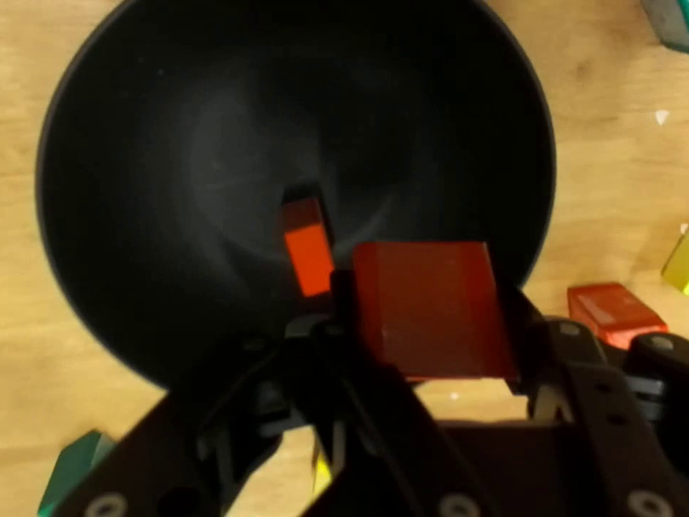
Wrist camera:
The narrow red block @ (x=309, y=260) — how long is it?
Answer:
~1.7 inches
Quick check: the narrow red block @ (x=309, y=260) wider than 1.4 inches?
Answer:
no
